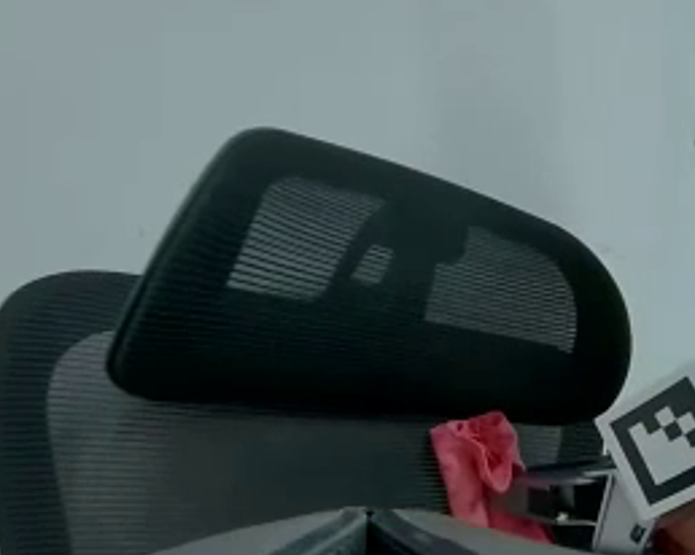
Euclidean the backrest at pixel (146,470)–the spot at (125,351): 0.107 metres
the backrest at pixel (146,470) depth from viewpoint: 0.229 metres
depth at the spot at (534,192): 0.463 metres
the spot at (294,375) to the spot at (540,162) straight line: 0.408 metres
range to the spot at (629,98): 0.539 metres
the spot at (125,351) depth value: 0.174 metres
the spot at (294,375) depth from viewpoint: 0.236 metres
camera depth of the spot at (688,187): 0.600 metres
